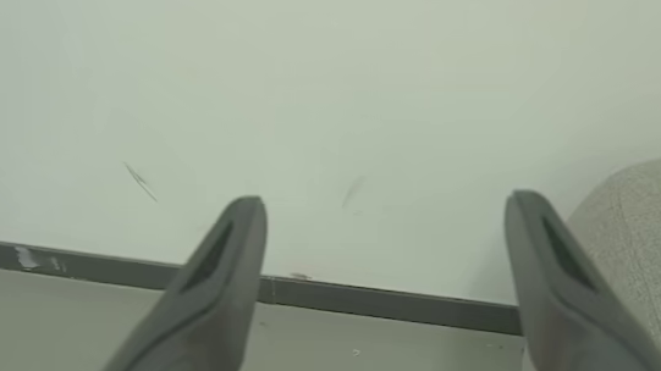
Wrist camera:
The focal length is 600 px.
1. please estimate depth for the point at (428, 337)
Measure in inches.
About 28.4 inches.
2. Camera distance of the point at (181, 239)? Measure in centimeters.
About 76.1 centimeters.
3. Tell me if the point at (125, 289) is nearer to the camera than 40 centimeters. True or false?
False.
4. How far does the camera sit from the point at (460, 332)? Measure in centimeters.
About 72.3 centimeters.
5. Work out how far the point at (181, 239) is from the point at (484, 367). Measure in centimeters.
About 39.3 centimeters.
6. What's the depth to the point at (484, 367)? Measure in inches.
About 26.9 inches.
